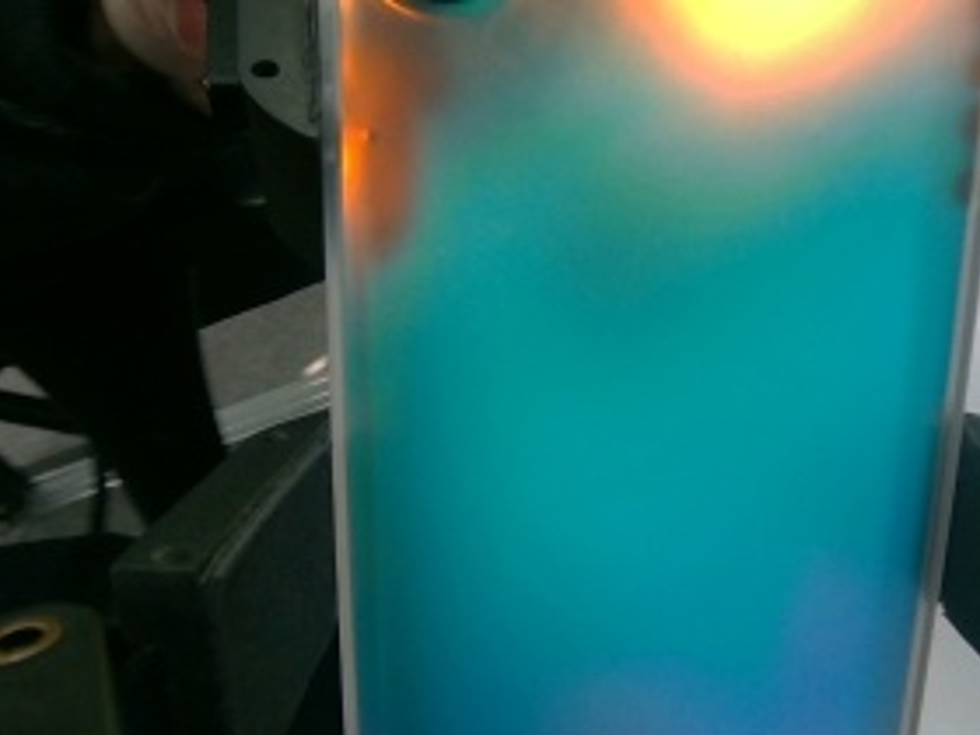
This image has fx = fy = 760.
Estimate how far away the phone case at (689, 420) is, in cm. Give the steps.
Actual span ≈ 6.6 cm
Edge pixels: (334, 420), (957, 420)
Span in the image = 957 − 334 = 623 px
Distance = focal length × actual span ÷ span in the image = 760 × 6.6 ÷ 623 = 8.1 cm
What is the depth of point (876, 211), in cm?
7.8
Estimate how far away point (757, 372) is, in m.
0.079
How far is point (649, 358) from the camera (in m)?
0.078
